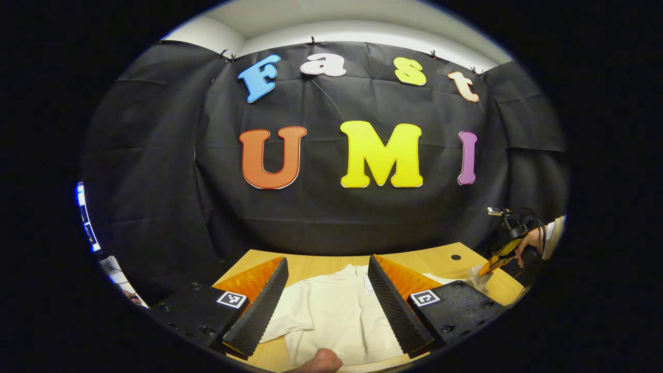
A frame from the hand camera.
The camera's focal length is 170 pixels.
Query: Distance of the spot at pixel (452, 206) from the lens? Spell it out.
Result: Sixty-two centimetres.
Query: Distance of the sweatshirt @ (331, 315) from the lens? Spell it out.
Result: Thirty-one centimetres.
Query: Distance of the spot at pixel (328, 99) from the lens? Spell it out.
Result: Sixty-one centimetres.
